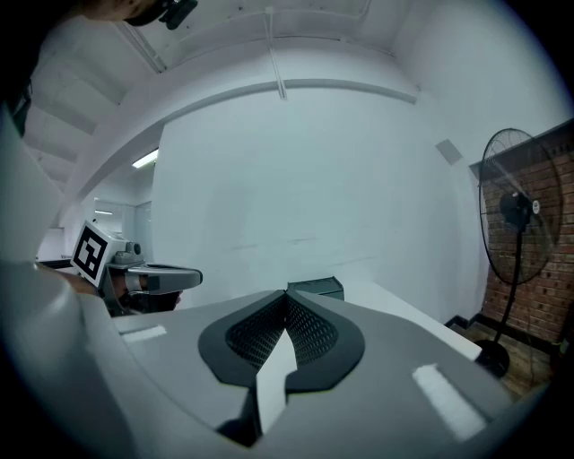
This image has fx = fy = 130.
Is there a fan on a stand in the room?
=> Yes, a black fan on a stand is on the right side.
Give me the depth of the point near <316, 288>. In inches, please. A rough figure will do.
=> Approx. 23 inches
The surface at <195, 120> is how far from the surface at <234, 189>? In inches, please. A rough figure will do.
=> Approx. 29 inches
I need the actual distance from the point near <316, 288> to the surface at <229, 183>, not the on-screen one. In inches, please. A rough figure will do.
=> Approx. 28 inches
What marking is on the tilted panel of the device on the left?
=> It has a black-and-white square marker pattern, like a fiducial tag.
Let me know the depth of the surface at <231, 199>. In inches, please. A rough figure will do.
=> Approx. 28 inches
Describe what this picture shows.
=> A wide-angle view from a gripper shows its dark jaws in front of a plain white wall, with a second device carrying a black-and-white marker on the left and a standing fan on the right.
